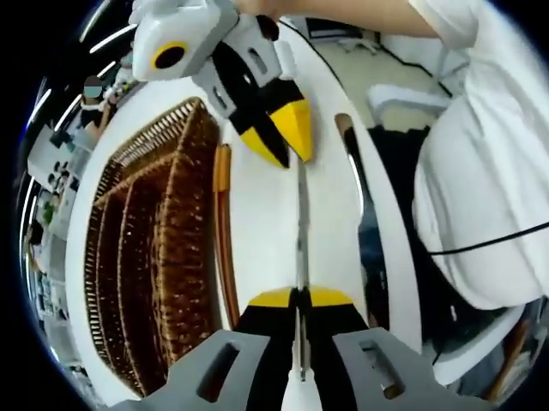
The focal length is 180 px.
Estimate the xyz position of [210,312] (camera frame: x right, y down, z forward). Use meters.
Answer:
(-0.068, 0.086, 0.124)

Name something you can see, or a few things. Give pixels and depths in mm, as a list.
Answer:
- flat steel knife (301,226): 139 mm

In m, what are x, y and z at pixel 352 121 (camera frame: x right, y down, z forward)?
(0.064, -0.095, 0.167)

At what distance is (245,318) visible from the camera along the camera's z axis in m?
0.07

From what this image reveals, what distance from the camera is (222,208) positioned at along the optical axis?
152mm

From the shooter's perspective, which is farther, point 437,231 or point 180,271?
point 437,231

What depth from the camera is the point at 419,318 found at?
9.6cm

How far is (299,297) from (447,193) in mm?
221

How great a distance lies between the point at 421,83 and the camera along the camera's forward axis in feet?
3.80

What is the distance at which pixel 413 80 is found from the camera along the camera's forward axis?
118.7 cm

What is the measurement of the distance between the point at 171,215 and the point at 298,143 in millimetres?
108

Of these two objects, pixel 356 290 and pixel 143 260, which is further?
pixel 143 260

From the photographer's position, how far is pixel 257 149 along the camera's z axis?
146mm

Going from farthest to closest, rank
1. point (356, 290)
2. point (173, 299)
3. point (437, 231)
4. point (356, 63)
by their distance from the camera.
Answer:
point (356, 63) > point (437, 231) > point (356, 290) > point (173, 299)

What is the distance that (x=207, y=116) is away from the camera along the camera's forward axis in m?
0.17

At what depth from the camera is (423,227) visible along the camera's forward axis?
20.8 cm

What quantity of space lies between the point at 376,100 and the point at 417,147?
137mm

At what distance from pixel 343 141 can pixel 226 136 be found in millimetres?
132
